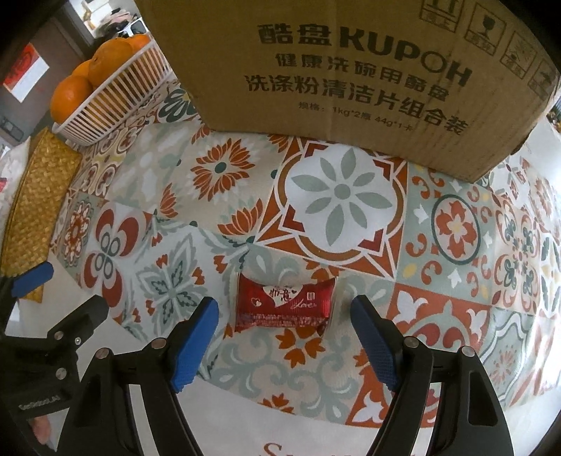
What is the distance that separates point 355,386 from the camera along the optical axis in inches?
4.13

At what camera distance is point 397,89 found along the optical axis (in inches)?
3.16

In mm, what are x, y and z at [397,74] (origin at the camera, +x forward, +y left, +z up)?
(71, -56, 82)

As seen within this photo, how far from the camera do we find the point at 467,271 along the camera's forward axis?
0.111 m

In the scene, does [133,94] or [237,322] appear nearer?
[237,322]

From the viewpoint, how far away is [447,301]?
109 mm

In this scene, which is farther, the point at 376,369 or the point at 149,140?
the point at 149,140

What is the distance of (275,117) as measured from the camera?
13.2cm

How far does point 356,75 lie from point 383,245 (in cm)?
10.0

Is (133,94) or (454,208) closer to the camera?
(454,208)

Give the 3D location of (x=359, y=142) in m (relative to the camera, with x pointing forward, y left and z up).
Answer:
(0.135, -0.054, 0.070)

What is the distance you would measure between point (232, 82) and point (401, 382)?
0.560ft

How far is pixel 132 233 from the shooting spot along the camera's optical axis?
0.152 metres

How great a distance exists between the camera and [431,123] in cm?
9.1

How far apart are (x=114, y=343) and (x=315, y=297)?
177mm

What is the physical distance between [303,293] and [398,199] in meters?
0.091

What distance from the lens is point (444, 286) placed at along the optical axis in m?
0.112

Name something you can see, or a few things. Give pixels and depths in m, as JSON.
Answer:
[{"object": "cardboard box", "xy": [351, 81], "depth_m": 0.087}, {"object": "red packet", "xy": [285, 304], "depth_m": 0.106}, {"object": "patterned tabletop", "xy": [344, 196], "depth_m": 0.136}]
